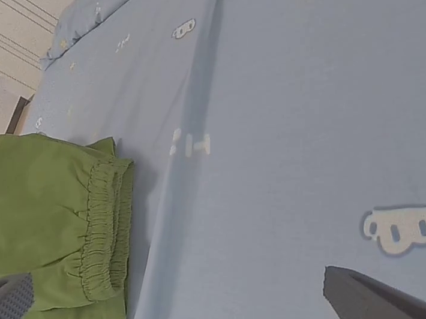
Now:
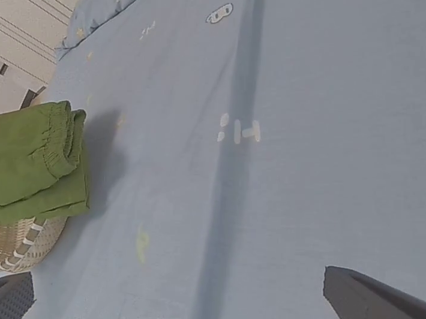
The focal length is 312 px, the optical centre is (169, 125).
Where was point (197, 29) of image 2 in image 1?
[163, 44]
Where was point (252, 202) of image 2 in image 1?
[199, 211]
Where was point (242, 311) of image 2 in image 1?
[188, 310]
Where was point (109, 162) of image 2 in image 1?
hidden
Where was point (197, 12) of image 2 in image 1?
[165, 27]
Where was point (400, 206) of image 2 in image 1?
[325, 216]
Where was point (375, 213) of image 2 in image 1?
[303, 222]
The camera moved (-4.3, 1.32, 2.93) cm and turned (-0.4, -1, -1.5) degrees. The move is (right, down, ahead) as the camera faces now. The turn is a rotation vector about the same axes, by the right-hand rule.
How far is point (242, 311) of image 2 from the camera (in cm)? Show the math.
Match in image 1: (188, 310)
Lens distortion: too large to triangulate
Estimated depth ≈ 23.1 cm
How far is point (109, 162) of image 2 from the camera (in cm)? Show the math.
Match in image 1: hidden, so can't triangulate
Estimated depth ≈ 50.2 cm
